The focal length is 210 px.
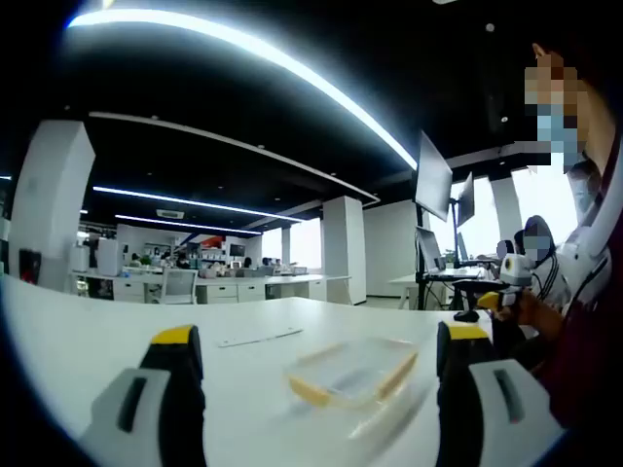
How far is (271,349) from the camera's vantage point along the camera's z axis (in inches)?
18.62

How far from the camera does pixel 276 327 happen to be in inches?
26.63

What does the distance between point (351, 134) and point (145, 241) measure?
727.6 centimetres

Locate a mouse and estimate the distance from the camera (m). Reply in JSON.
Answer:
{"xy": [467, 315], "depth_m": 0.521}

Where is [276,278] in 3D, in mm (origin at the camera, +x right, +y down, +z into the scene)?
(-735, 851, 3676)

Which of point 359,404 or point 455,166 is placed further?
point 455,166

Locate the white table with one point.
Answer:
[88,340]

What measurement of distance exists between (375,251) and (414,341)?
525.5cm

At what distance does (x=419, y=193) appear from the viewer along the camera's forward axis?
0.810 meters

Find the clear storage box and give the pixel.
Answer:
(352, 373)

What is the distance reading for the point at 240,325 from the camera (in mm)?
667

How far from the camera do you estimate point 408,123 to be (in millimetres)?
2565

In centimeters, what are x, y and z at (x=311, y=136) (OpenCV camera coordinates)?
(-9.0, -149.1, 295.2)

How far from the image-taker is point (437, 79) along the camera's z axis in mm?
1639

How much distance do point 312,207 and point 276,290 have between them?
2.815 meters

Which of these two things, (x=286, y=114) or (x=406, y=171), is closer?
(x=286, y=114)

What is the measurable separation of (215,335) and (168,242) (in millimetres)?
7485

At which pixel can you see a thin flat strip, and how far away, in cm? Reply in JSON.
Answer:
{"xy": [258, 338], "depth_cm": 54.9}

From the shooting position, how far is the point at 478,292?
34.6 centimetres

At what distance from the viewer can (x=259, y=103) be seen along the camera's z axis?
7.001ft

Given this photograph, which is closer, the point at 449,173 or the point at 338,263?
the point at 449,173
